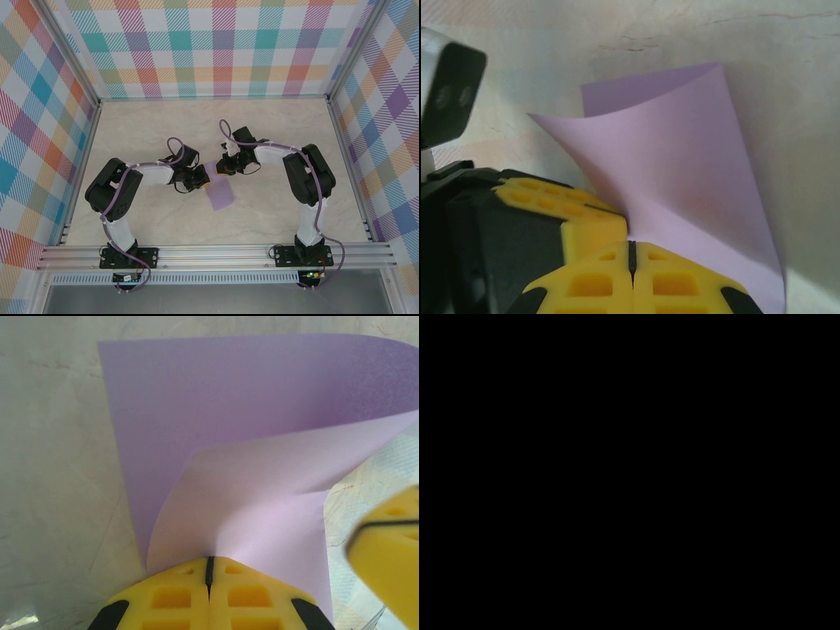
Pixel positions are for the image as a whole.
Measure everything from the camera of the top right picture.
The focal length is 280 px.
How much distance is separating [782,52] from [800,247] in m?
0.058

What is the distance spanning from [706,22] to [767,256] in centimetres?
8.0

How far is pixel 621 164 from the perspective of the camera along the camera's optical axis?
127 millimetres

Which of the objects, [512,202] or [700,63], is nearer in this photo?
[700,63]

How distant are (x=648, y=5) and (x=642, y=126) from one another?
1.79 inches

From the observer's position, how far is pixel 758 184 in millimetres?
89

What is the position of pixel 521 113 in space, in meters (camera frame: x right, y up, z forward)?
(-0.081, 0.033, 0.203)

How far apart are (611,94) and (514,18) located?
103mm

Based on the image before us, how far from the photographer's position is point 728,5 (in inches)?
3.22

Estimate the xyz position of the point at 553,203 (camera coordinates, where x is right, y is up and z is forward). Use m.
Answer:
(-0.036, -0.022, 0.130)

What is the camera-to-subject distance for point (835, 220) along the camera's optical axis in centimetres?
7.6

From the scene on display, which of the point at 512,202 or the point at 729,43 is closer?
the point at 729,43

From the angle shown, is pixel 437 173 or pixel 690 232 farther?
pixel 437 173

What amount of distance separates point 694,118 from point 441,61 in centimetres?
8.9

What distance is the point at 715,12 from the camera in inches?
3.33

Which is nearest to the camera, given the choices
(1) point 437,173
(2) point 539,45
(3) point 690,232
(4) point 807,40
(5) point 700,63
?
(4) point 807,40

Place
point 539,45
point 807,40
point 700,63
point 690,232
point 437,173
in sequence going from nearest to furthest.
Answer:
point 807,40, point 700,63, point 690,232, point 437,173, point 539,45

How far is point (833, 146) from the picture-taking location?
0.072 meters

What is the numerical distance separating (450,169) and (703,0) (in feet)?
0.493

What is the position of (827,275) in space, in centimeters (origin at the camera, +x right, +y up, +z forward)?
(5.8, -3.5, 8.1)

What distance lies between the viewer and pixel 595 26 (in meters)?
0.124

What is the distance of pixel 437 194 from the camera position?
11.1cm

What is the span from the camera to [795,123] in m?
0.077
